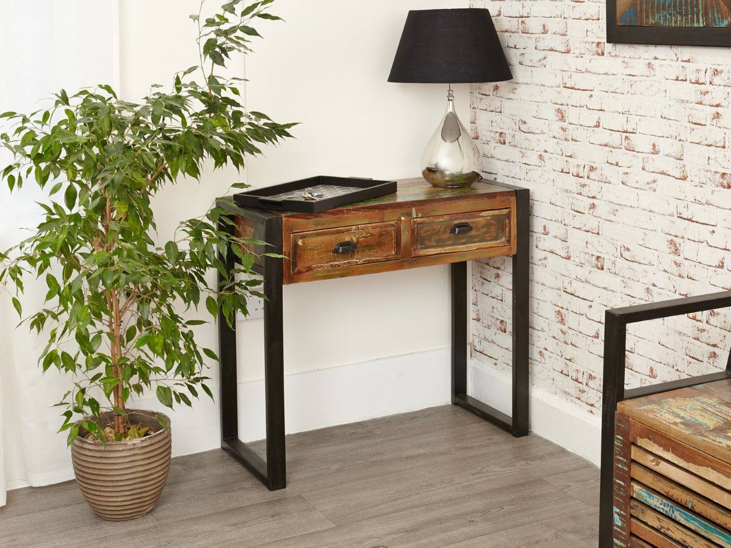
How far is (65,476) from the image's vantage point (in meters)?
2.83

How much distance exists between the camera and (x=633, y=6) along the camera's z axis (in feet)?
8.18

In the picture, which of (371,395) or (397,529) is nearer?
(397,529)

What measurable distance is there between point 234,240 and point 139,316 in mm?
340

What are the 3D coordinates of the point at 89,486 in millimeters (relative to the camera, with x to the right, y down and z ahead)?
(-778, 601, 2516)

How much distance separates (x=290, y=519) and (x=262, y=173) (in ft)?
3.76

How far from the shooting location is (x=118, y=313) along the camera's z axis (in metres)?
2.51

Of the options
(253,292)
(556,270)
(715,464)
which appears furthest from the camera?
(556,270)

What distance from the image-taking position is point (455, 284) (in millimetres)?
3370

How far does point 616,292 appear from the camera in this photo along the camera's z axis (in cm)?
275

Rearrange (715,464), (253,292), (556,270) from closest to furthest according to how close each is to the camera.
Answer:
(715,464) < (253,292) < (556,270)

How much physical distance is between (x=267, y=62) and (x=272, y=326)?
910 millimetres

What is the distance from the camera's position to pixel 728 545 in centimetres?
175

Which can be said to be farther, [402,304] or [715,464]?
[402,304]

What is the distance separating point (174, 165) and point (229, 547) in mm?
1042

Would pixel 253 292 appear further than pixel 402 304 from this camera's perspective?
No

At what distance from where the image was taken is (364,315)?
3.27 metres

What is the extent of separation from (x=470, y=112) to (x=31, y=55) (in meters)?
1.56

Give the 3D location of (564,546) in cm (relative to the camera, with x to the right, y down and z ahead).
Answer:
(53, 73, 238)

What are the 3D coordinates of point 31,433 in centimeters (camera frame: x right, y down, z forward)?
(-103, 49, 275)

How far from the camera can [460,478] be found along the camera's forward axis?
2.79 m

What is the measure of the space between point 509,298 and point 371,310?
0.50 metres

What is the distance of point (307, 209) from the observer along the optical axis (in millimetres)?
2593
